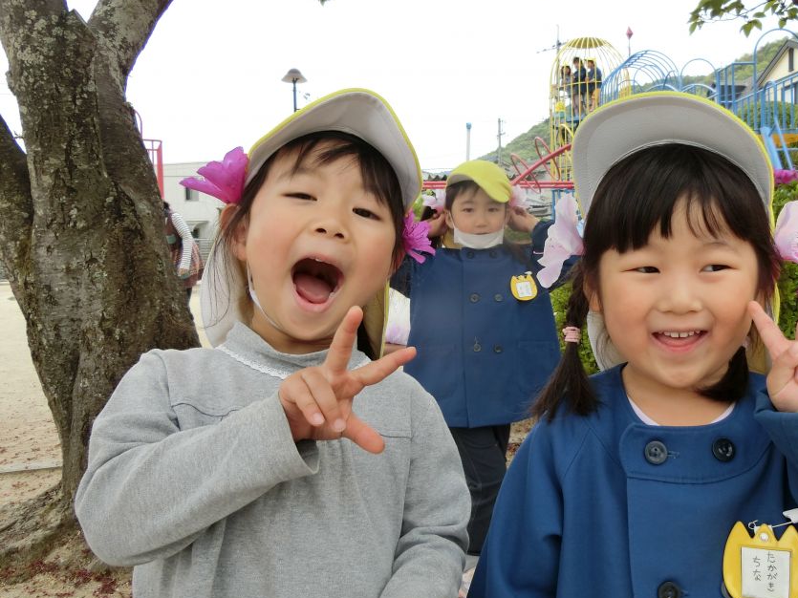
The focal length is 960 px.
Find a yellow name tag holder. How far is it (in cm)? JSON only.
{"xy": [766, 567], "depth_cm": 84.8}
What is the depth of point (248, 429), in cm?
79.9
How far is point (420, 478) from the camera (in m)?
0.969
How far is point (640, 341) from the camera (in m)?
0.903
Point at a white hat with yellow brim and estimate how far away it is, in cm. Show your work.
Position in the image: (656, 131)
Endpoints: (594, 358), (690, 95)
Span in pixels = sqrt((690 - 594)**2 + (358 - 95)**2) = 280 px
Actual span ~ 28.4 cm
Distance from the camera = focal length * actual span / span in pixels = 960 * 28.4 / 280 = 97.4 cm
